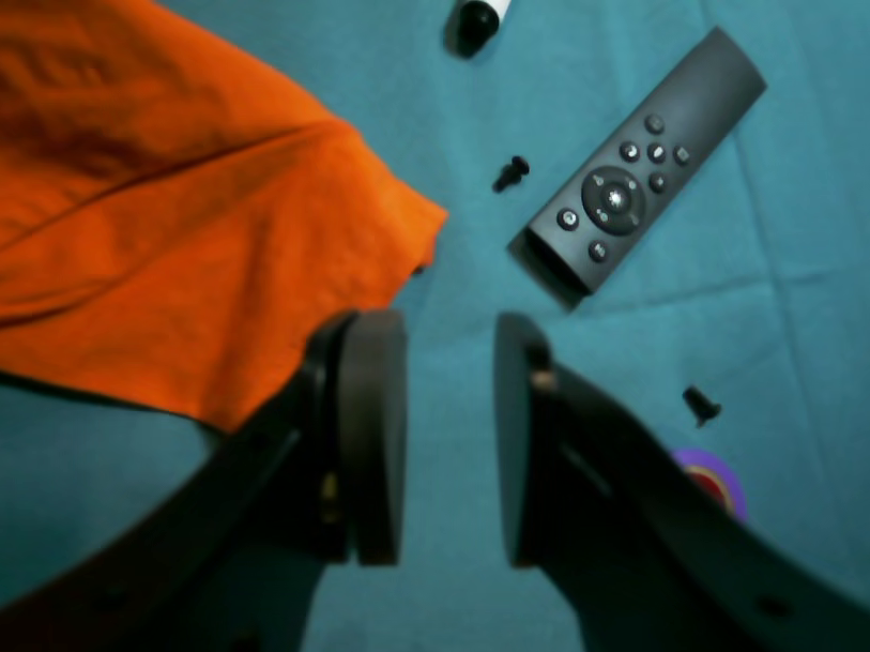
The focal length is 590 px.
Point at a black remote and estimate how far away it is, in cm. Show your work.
Pixel: (611, 199)
Opposite edges: (615, 131), (680, 189)
Size in pixels = √((680 − 615)² + (189 − 131)²) = 87 px
Actual size ≈ 3.8 cm
Depth = focal length × actual size ÷ size in pixels = 590 × 3.8 ÷ 87 = 25.8 cm
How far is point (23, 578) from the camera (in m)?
0.178
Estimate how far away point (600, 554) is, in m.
0.078
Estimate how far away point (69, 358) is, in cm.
18.6
